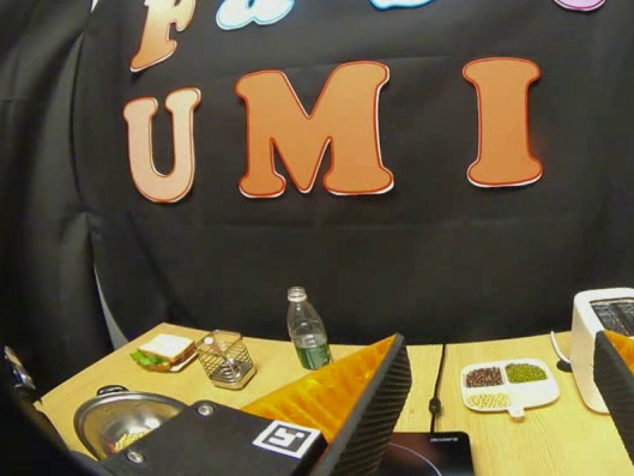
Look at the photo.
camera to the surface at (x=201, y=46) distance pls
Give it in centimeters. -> 89.1 cm
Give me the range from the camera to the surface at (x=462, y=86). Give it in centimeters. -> 70.8 cm
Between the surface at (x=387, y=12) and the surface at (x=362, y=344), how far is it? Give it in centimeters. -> 88.7 cm
